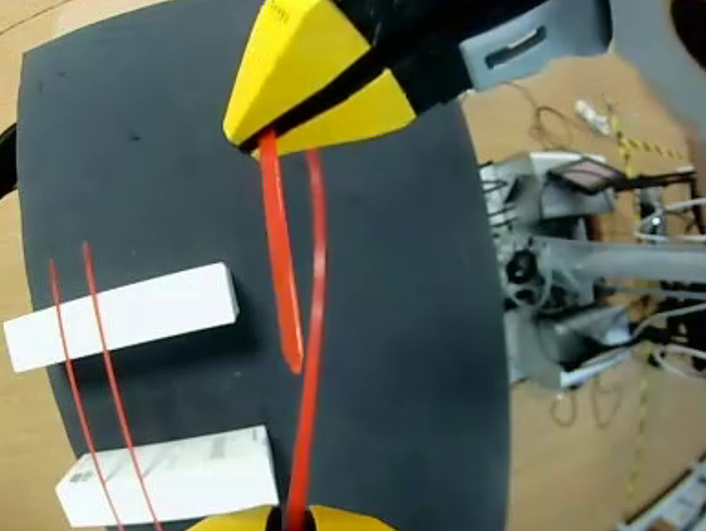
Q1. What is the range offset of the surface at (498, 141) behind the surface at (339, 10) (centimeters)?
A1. Just about 148.9 centimeters.

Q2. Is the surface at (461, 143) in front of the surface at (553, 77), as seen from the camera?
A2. yes

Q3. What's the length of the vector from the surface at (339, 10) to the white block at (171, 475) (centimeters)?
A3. I'd say 44.6 centimeters.

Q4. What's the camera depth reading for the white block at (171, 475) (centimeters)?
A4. Its depth is about 35.0 centimeters.

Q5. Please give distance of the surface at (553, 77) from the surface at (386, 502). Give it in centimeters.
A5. Estimated: 210.8 centimeters.

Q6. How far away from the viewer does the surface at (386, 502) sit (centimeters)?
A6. It's roughly 52.3 centimeters from the lens.

